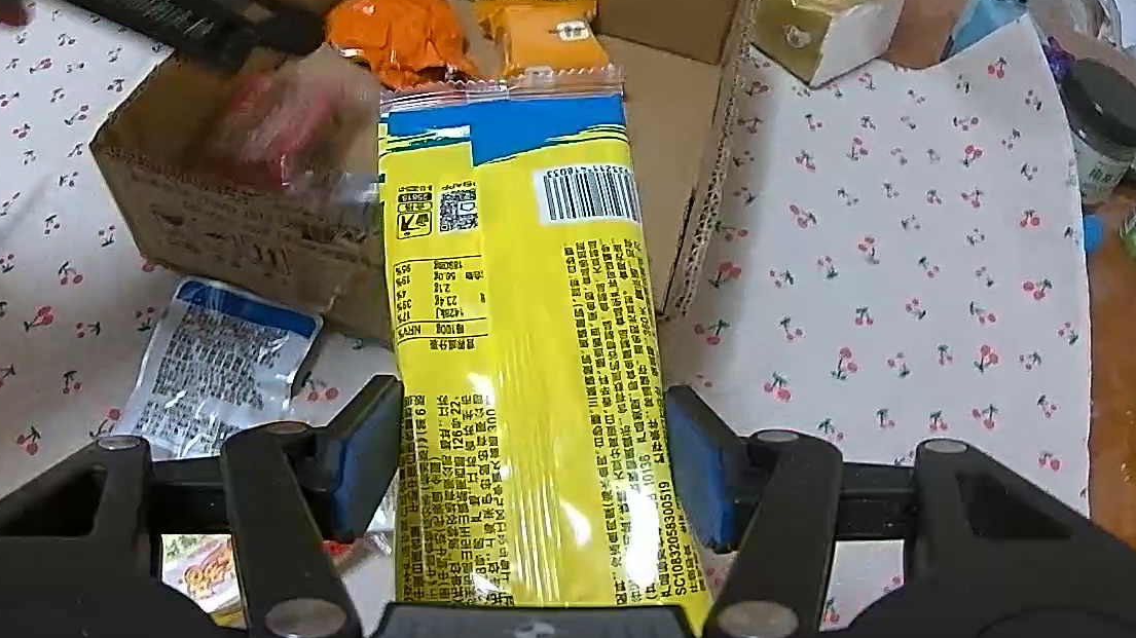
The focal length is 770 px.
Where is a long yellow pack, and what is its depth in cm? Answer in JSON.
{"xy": [535, 450], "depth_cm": 13.5}
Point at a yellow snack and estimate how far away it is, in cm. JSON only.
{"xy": [540, 33], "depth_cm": 40.4}
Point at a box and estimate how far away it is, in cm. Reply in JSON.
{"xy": [819, 28], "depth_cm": 42.9}
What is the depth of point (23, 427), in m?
0.277
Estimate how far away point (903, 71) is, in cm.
48.4
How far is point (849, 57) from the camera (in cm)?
46.2
